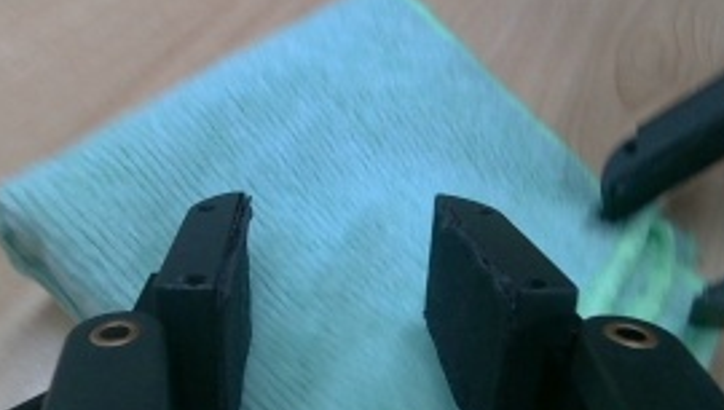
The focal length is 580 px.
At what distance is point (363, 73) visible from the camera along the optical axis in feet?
0.508

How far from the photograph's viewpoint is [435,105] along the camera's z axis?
0.159 meters

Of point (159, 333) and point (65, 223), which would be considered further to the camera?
point (65, 223)

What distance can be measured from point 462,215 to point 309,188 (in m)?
0.039

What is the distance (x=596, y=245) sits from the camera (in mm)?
144

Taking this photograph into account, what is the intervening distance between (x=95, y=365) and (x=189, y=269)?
0.76 inches

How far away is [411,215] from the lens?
0.434 ft

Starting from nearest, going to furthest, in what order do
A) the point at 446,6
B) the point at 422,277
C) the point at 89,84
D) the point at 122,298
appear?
the point at 122,298, the point at 422,277, the point at 89,84, the point at 446,6

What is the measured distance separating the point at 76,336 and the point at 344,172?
0.248ft

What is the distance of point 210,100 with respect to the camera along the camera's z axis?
0.128 metres

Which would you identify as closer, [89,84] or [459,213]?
[459,213]

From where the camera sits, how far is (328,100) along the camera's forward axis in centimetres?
14.4

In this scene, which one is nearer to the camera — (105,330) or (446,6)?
(105,330)

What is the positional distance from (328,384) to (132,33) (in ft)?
0.432

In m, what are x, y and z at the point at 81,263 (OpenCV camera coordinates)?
(-0.049, 0.010, 0.097)

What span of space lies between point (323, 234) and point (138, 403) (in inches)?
2.57

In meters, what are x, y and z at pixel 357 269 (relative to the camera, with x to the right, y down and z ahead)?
(-0.001, 0.013, 0.116)

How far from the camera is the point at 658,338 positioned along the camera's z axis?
0.242 ft

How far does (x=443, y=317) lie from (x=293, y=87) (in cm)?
7.0

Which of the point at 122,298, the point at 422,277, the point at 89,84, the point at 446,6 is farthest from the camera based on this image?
the point at 446,6

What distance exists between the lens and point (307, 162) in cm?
13.0

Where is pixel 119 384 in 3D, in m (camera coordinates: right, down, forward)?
(-0.027, 0.020, 0.060)

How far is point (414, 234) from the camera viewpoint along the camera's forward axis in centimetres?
12.8
